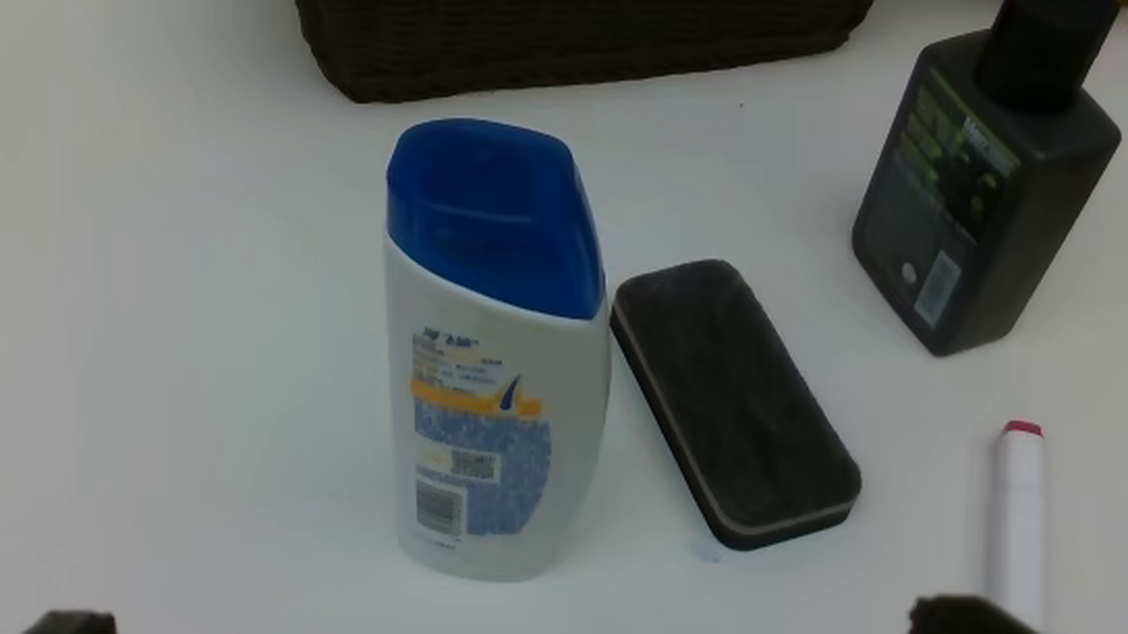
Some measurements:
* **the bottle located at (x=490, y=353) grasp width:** 2.2 inches
